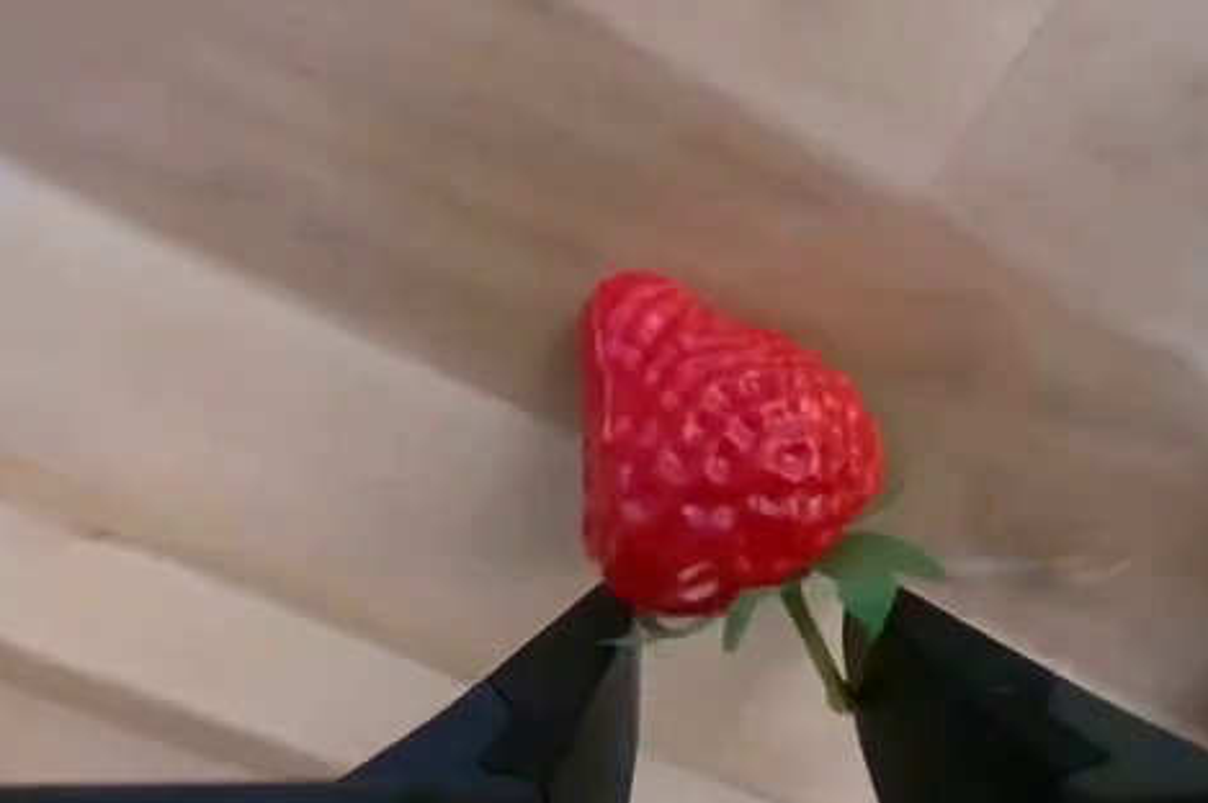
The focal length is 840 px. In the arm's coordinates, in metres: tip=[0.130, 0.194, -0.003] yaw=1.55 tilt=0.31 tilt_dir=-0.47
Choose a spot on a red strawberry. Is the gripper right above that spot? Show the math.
Red strawberry: pixel (719, 451)
Going straight down, the gripper lands at: (753, 577)
Gap right in the image: about -0.004 m
Gap up in the image: about 0.032 m
Image right, in the arm's axes = (cos(yaw), sin(yaw)) = (cos(1.55), sin(1.55)) = (0.021, 1.000)
Image up, in the arm's axes = (-sin(yaw), cos(yaw)) = (-1.000, 0.021)
Move = gap right * image right + gap up * image up = -0.004 * (0.021, 1.000) + 0.032 * (-1.000, 0.021) = (-0.032, -0.003) m
Goal = tip + move = (0.130, 0.194) + (-0.032, -0.003) = (0.098, 0.191) m
Length of the move = sqrt((-0.032)^2 + (-0.003)^2) = 0.032 m
Lined up (within 0.02 m)? 0.032 >= 0.02, so no
